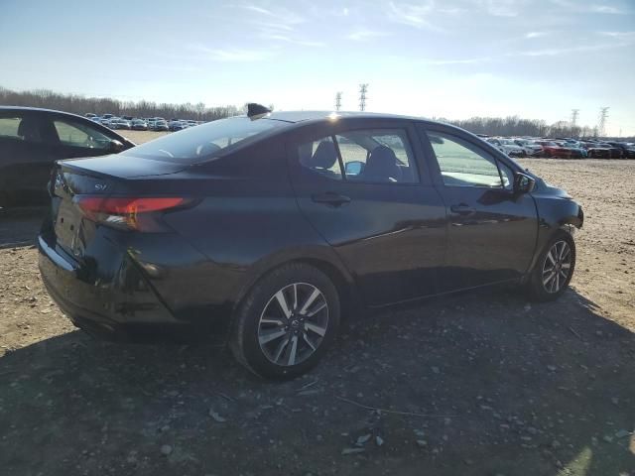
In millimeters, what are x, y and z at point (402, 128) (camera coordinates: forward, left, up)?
(3748, -627, 811)

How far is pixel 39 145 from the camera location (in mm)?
7098

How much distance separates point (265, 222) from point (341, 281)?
2.34 ft

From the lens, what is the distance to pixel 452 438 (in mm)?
2771

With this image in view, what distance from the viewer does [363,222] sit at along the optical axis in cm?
329

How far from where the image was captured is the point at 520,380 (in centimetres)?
343

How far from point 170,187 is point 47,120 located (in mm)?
5649

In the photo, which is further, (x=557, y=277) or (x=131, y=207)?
(x=557, y=277)

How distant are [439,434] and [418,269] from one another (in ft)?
3.94

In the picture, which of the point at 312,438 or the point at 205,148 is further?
the point at 205,148

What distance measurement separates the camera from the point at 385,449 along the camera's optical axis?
265cm

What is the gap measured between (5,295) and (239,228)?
9.15 feet

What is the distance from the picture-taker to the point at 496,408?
10.1 ft

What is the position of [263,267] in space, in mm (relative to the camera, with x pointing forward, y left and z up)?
(2889, 308, -167)

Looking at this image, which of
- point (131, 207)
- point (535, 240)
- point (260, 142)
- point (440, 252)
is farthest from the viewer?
point (535, 240)

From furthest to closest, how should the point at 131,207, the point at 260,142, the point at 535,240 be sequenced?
the point at 535,240
the point at 260,142
the point at 131,207

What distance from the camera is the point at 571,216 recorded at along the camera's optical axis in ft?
15.8

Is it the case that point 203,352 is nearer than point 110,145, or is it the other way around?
point 203,352

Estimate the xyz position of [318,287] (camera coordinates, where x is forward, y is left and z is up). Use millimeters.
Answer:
(3172, -9, -307)

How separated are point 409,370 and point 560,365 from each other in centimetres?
115

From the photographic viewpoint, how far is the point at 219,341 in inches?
116

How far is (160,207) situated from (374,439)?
168 cm

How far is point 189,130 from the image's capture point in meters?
3.87
